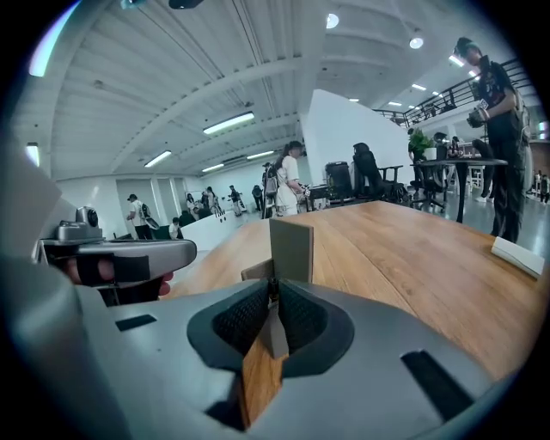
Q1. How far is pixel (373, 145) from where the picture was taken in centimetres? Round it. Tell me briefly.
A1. The depth is 292 centimetres.

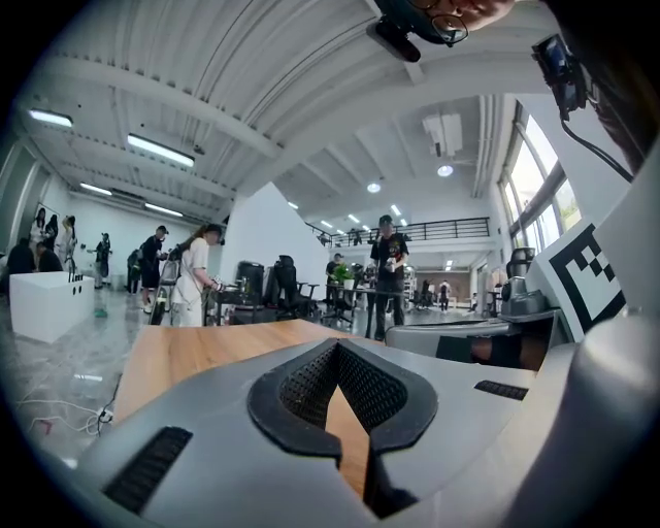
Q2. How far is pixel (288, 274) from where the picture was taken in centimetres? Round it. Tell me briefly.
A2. The depth is 220 centimetres.

